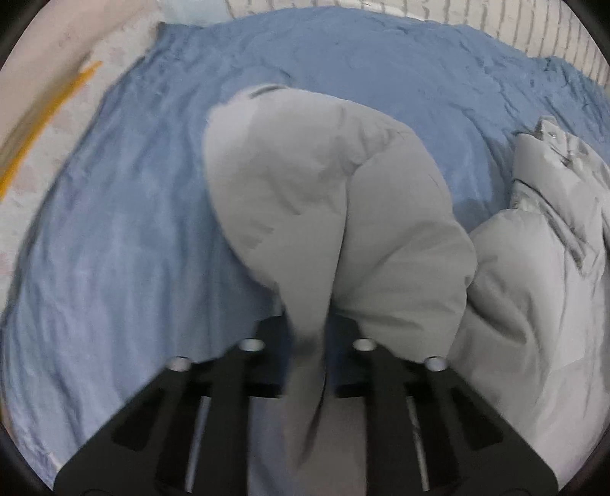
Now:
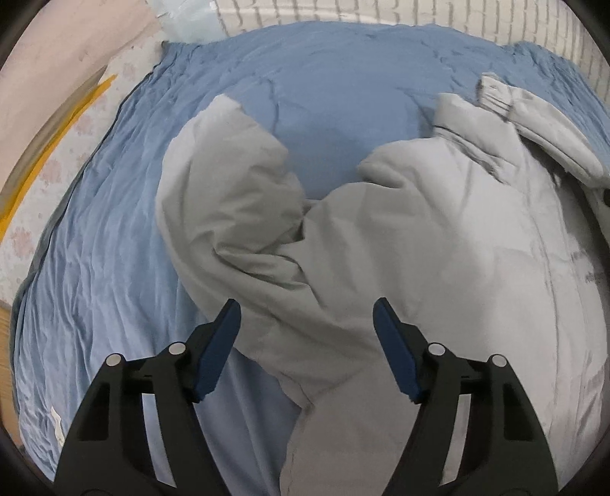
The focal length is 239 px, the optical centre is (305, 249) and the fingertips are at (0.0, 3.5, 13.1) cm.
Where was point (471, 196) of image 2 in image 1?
[565, 312]
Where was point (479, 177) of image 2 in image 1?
[570, 277]
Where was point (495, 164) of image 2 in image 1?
[580, 252]
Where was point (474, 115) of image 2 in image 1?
[568, 182]
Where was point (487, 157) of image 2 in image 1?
[575, 241]
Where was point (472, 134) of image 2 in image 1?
[565, 208]
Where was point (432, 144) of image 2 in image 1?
[538, 231]
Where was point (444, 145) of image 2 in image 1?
[548, 232]
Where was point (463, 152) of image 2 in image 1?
[554, 231]
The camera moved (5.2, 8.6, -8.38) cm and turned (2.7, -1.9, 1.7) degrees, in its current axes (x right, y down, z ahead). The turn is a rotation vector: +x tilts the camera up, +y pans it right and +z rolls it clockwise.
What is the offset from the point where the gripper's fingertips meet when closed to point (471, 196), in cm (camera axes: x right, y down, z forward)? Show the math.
Match in image 1: (565, 312)
Lens distortion: too large to triangulate
Depth ≈ 16.0 cm
Right of the camera ≈ 13.8 cm
Down from the camera ≈ -4.4 cm
From the fingertips = (right, down, depth) - fingertips = (13.8, -4.4, 16.0) - (0.0, 3.5, 13.1) = (13.8, -7.9, 2.9) cm
Would the fingertips close on that exact spot? no
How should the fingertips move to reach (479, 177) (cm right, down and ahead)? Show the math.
Match in image 1: (570, 277)
Lens distortion: too large to triangulate
Depth ≈ 16.5 cm
Right of the camera ≈ 15.6 cm
Down from the camera ≈ -6.5 cm
From the fingertips = (right, down, depth) - fingertips = (15.6, -6.5, 16.5) - (0.0, 3.5, 13.1) = (15.6, -10.0, 3.4) cm
Would the fingertips close on that exact spot? no
